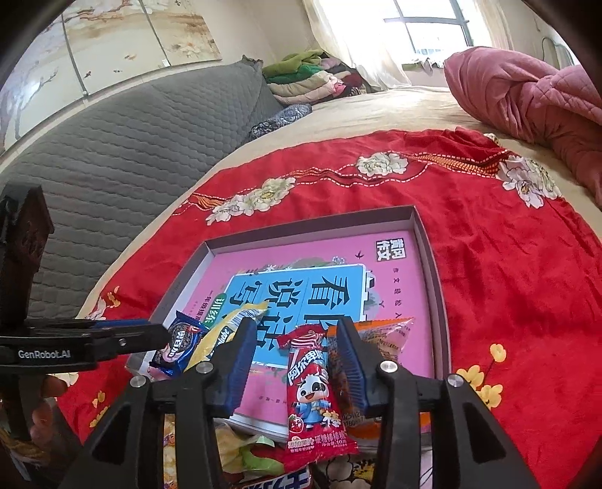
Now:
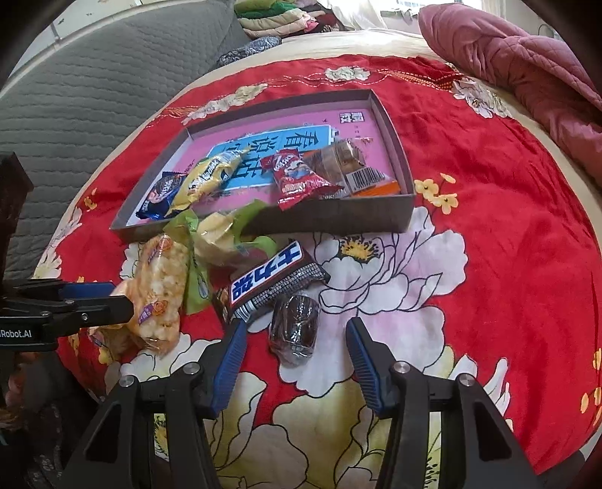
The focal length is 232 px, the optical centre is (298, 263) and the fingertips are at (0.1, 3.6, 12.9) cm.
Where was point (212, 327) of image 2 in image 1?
out of view
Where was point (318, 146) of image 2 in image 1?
[348, 310]
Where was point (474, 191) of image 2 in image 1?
[525, 369]
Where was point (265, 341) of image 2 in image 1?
out of view
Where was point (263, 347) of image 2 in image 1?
out of view
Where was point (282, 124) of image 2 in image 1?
[309, 256]
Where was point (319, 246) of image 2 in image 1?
[332, 464]
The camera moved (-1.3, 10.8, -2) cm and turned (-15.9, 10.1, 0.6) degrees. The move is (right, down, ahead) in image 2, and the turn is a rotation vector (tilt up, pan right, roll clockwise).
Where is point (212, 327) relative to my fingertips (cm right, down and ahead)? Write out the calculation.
Match in image 1: out of view, so can't triangulate
Estimated depth ≈ 14.8 cm
Right of the camera ≈ -5.9 cm
Down from the camera ≈ 4.4 cm
Offset = (right, down, depth) - fingertips = (-5.9, 4.4, 14.8) - (0.1, 3.6, 12.9) = (-6.0, 0.8, 1.9) cm
Would the fingertips close on that exact spot? no
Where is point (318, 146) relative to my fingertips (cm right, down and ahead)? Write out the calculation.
Match in image 1: (348, 310)
Lens distortion: too large to triangulate
Estimated depth ≈ 22.4 cm
Right of the camera ≈ 2.1 cm
Down from the camera ≈ -12.4 cm
Offset = (right, down, depth) - fingertips = (2.1, -12.4, 22.4) - (0.1, 3.6, 12.9) = (2.0, -16.0, 9.5) cm
Would the fingertips close on that exact spot? no
